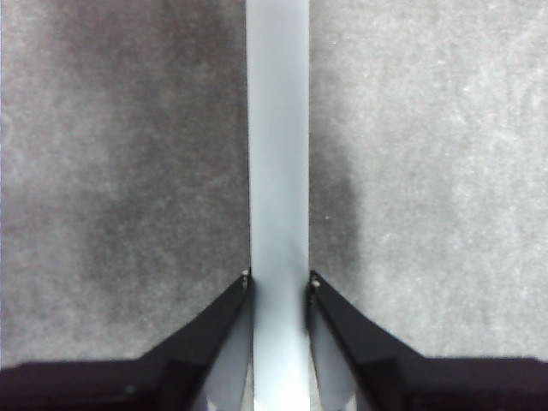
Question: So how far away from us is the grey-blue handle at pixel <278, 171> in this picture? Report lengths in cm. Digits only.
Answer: 11.5

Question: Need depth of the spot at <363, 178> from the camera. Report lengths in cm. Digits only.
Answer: 15.6

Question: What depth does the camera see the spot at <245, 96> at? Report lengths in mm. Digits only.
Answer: 146

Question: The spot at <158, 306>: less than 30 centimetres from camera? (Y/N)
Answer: Y

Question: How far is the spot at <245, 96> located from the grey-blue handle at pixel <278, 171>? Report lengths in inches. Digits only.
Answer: 1.8

